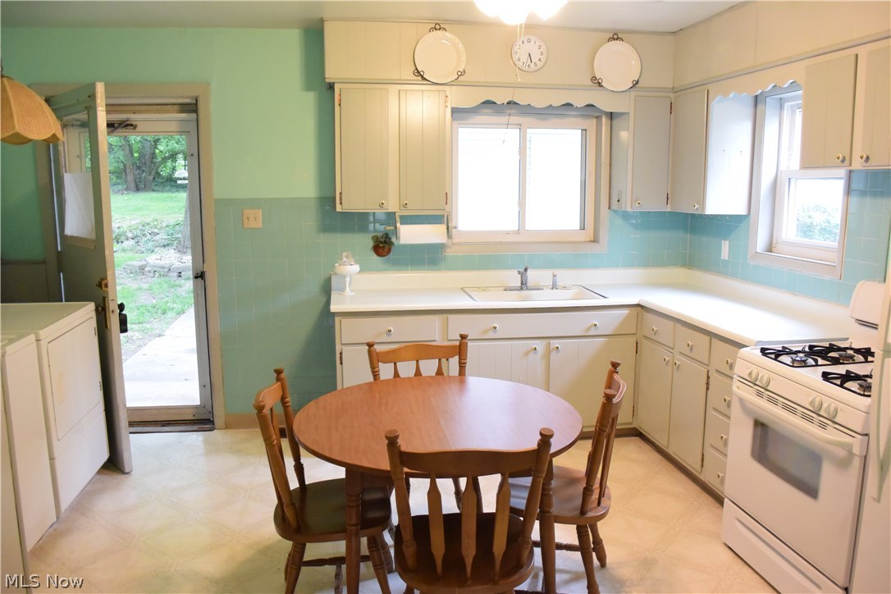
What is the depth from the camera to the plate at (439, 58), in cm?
390.1
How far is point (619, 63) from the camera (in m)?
4.055
